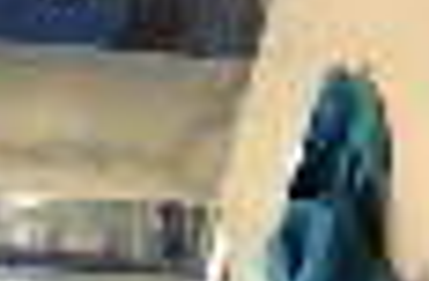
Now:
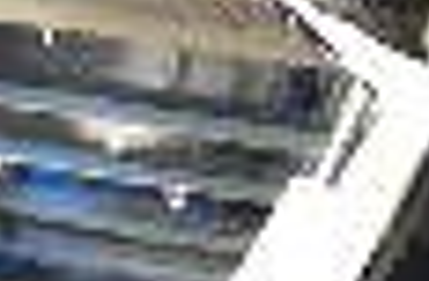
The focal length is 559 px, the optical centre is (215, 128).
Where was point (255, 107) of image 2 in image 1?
[128, 257]
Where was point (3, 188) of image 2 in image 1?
out of view
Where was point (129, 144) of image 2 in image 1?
out of view
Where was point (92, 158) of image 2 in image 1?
out of view
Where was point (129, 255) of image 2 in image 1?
out of view
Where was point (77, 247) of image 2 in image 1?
out of view
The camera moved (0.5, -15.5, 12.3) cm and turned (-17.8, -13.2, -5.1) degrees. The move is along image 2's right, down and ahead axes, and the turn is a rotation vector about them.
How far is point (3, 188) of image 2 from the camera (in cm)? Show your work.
Same point in image 1: out of view, so can't triangulate
Estimated depth ≈ 501.1 cm
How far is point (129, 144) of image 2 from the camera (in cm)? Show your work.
Same point in image 1: out of view, so can't triangulate
Estimated depth ≈ 422.6 cm
